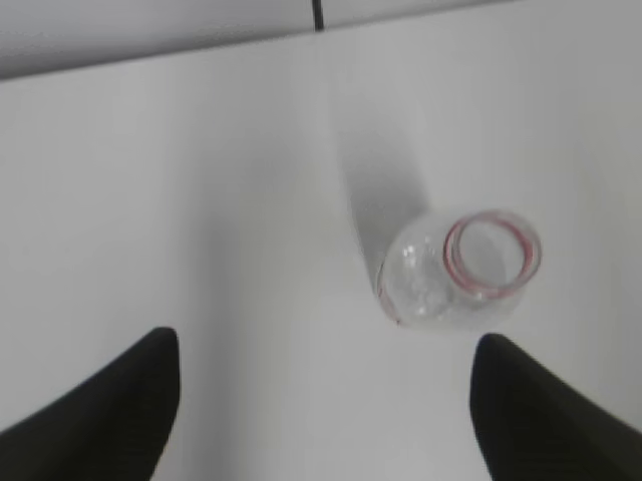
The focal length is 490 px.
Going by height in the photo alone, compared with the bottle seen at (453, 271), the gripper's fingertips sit lower.
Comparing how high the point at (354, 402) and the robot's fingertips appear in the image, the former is lower.
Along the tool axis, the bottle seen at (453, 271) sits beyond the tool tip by 0.244 metres.
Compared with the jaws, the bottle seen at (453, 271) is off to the right.
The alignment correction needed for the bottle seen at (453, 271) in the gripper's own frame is 0.099 metres right and 0.099 metres down.
